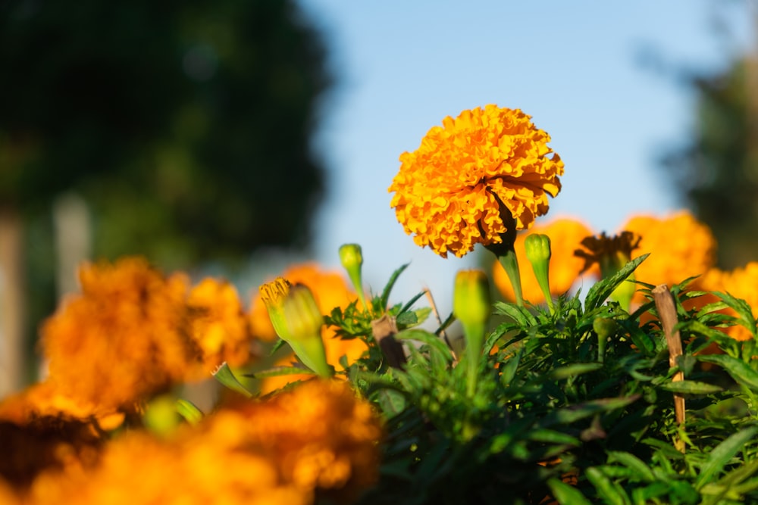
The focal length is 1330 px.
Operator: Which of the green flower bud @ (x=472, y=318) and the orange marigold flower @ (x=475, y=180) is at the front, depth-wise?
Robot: The green flower bud is in front.
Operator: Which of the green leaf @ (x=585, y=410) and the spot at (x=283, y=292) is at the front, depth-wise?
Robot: The green leaf @ (x=585, y=410) is in front.
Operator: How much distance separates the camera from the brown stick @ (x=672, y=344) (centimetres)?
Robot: Its depth is about 52.4 centimetres.
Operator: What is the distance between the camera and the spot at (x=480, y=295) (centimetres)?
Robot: Depth: 50.1 centimetres.
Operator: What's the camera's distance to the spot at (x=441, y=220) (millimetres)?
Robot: It's about 644 millimetres away.
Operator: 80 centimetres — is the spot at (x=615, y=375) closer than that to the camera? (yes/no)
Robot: yes
